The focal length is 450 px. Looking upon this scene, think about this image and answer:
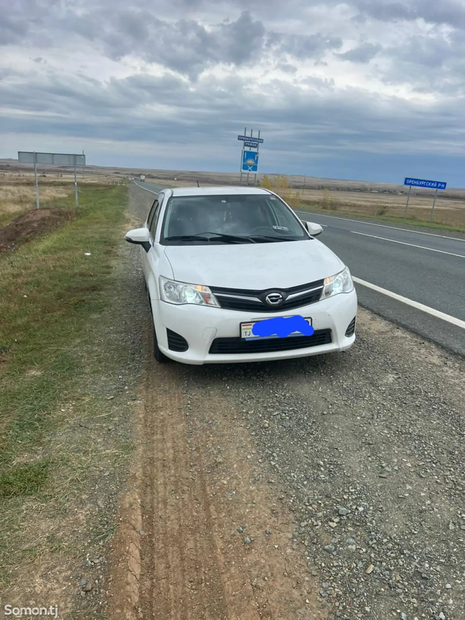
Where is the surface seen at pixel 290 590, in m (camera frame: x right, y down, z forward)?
(0.26, 1.26, 2.00)

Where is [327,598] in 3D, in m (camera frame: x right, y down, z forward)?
(0.42, 1.27, 1.96)

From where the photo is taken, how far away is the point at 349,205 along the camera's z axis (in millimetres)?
46594

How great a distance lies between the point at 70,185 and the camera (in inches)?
2793

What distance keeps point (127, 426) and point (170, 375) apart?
925 millimetres

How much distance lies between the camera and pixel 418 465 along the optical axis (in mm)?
2816

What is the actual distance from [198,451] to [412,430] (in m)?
1.53

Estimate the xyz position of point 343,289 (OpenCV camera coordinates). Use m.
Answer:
(1.04, -0.19, 4.15)

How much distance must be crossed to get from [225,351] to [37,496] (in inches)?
70.1

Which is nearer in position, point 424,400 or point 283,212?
point 424,400

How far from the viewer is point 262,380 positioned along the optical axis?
3.97 m

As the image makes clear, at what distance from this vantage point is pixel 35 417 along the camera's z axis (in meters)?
3.34

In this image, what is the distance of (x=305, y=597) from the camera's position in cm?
197

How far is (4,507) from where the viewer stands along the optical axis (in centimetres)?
243

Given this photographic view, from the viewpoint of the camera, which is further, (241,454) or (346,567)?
(241,454)

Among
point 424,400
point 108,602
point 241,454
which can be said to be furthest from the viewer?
point 424,400

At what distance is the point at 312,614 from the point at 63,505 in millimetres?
1418

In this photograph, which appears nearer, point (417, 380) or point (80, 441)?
point (80, 441)

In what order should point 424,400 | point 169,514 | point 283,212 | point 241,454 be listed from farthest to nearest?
point 283,212
point 424,400
point 241,454
point 169,514

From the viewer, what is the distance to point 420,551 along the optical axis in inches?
86.0

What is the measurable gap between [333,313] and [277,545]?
7.05 ft

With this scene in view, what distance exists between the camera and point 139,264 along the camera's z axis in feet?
30.7

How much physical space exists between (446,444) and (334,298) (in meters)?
1.50
